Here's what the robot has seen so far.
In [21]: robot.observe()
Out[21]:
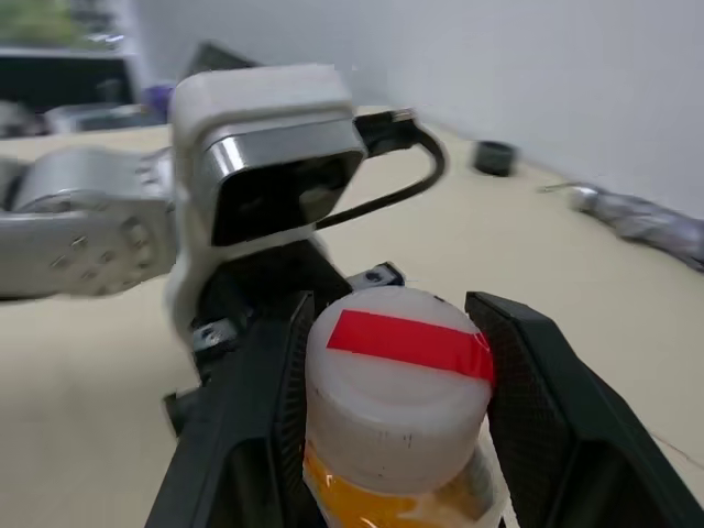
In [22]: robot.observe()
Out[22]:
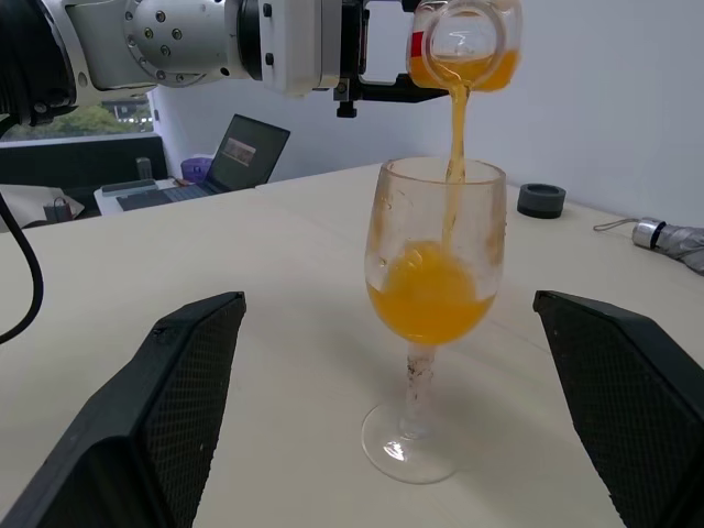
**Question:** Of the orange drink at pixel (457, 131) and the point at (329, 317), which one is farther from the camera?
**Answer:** point at (329, 317)

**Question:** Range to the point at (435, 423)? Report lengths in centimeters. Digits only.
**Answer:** 28.6

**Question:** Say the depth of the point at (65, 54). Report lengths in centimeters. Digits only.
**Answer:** 24.5

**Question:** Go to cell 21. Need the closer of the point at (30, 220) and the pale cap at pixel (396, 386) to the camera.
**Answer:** pale cap at pixel (396, 386)

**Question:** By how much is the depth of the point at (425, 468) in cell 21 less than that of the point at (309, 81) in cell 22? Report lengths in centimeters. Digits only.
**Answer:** 13.8

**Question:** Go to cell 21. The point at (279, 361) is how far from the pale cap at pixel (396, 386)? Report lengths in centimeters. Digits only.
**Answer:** 2.2

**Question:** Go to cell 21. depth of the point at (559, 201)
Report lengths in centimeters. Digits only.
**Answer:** 59.6

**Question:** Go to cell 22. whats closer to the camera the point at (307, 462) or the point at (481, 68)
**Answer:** point at (481, 68)

